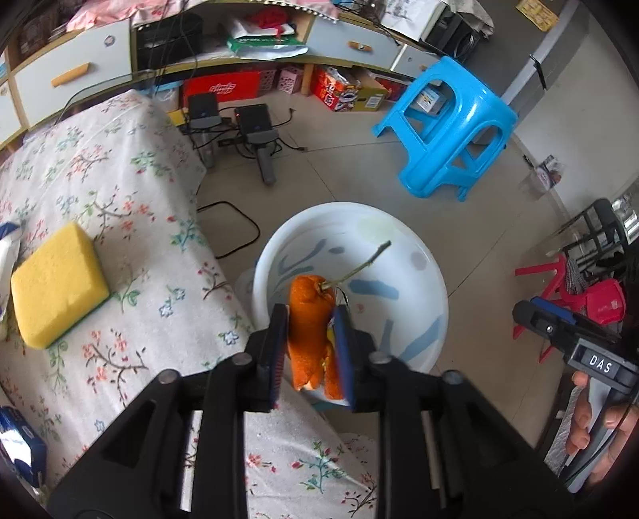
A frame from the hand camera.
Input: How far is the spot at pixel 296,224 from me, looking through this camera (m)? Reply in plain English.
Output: About 0.215 meters from the camera.
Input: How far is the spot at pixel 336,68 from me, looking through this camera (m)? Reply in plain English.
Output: About 0.785 meters from the camera.
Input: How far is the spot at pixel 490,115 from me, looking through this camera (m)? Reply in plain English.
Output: About 0.513 meters from the camera.
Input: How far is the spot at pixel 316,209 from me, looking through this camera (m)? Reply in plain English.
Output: About 0.226 meters from the camera.
